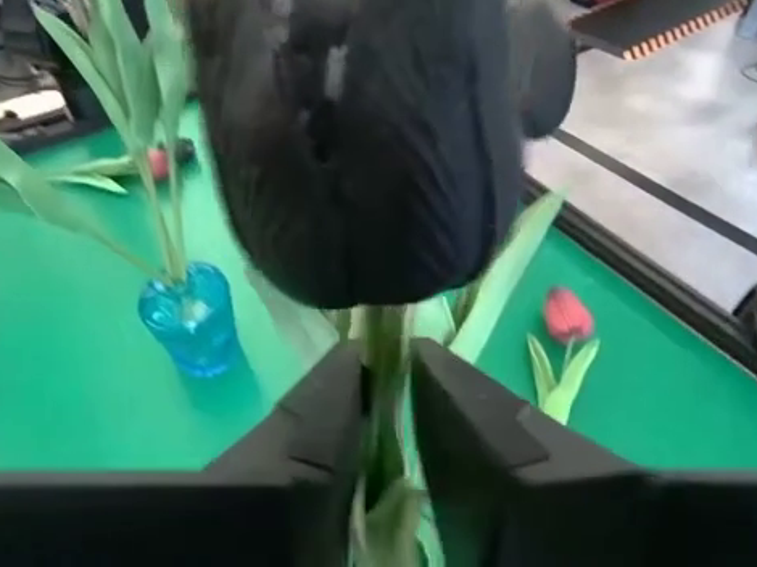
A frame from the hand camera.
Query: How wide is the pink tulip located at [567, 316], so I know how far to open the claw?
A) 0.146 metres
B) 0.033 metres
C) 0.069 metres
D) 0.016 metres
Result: B) 0.033 metres
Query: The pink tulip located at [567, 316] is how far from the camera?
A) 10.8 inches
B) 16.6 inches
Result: B) 16.6 inches
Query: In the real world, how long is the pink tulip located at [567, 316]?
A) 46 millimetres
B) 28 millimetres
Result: A) 46 millimetres
